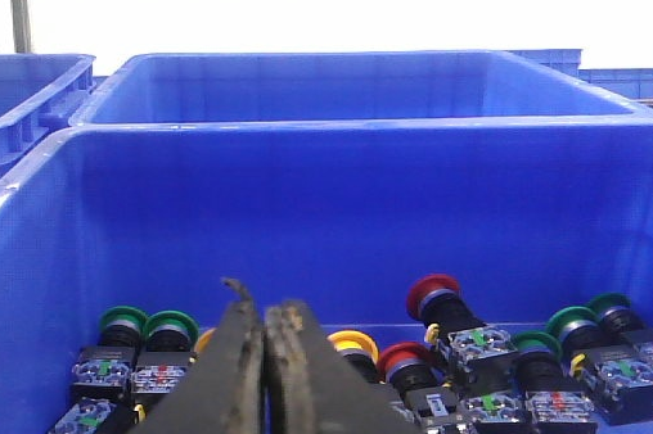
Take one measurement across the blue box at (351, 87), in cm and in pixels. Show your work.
Real span ≈ 42.4 cm
Opposite edges: (99, 87), (594, 87)
Apparent span = 594 - 99 = 495 px
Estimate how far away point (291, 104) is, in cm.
73.5
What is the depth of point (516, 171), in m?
0.436
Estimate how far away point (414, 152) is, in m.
0.429
